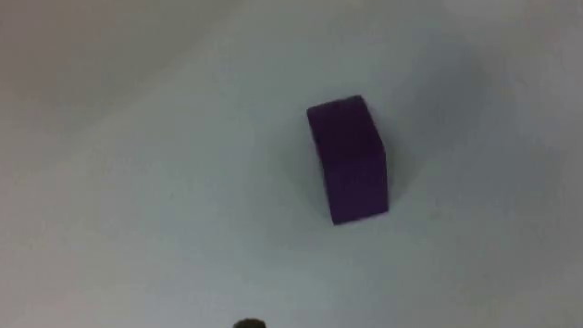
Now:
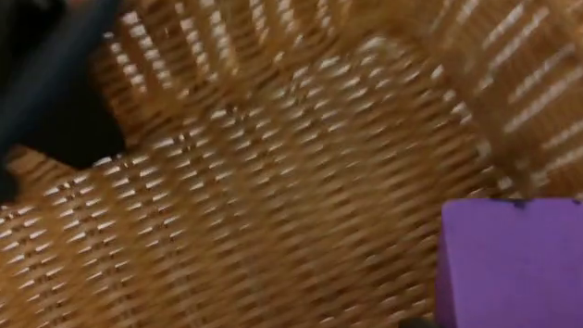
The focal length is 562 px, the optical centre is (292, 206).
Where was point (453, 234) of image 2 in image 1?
moved
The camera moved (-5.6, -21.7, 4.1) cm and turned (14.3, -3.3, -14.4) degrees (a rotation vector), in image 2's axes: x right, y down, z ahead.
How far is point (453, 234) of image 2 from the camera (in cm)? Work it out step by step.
Same point in image 1: it moved, so can't triangulate
Estimated depth ~ 11.3 cm
